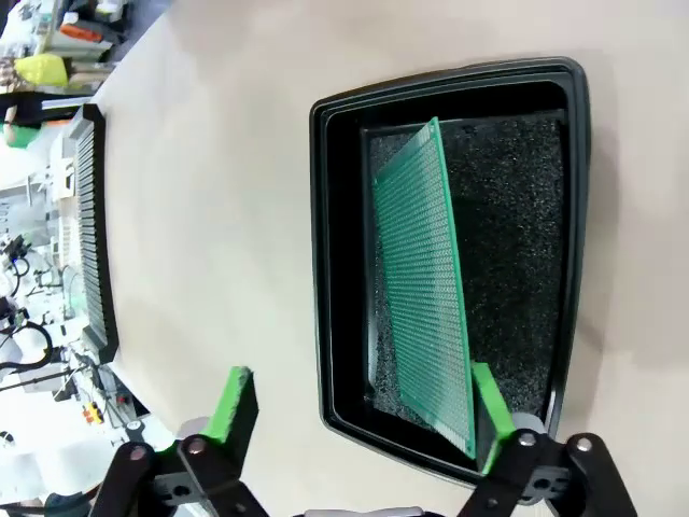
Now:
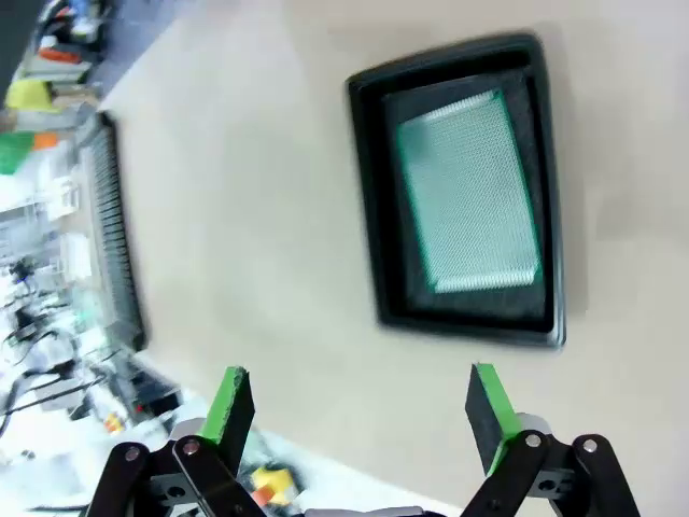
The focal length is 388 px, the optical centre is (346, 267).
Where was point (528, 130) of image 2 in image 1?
[552, 206]
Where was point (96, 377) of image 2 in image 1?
[79, 364]
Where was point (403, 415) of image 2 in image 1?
[354, 504]
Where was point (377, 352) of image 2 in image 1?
[331, 435]
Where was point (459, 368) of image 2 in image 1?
[420, 477]
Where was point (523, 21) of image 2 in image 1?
[564, 44]
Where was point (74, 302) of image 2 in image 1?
[66, 285]
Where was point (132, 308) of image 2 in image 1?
[103, 316]
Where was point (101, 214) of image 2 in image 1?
[81, 213]
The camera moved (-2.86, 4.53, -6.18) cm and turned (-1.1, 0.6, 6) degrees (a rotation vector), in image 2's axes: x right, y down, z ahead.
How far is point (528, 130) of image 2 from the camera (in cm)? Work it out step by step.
Match in image 1: (552, 206)
Lens distortion: too large to triangulate
Estimated depth ≈ 20.6 cm
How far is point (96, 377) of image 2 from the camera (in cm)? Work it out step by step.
Match in image 1: (79, 364)
Lens distortion: too large to triangulate
Estimated depth ≈ 196.1 cm
